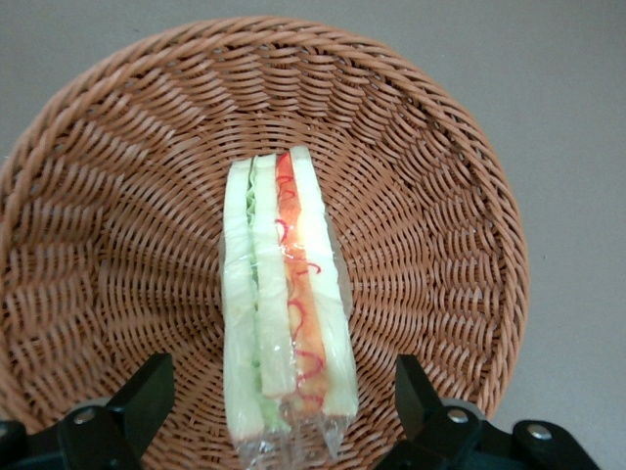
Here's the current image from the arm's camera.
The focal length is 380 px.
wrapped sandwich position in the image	x=284, y=313
